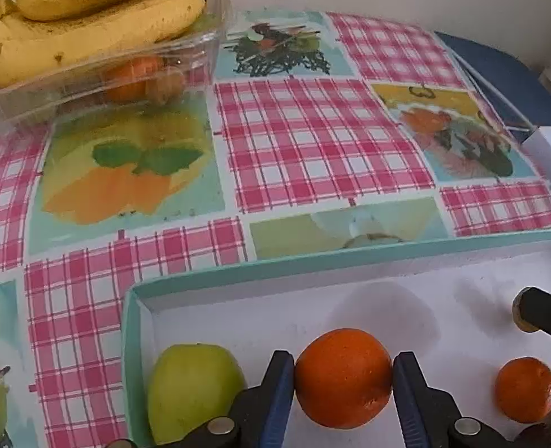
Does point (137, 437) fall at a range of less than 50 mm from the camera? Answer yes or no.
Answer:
No
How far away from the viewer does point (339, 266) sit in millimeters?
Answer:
151 mm
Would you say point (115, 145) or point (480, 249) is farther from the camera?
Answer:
Point (115, 145)
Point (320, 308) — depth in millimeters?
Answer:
157 mm
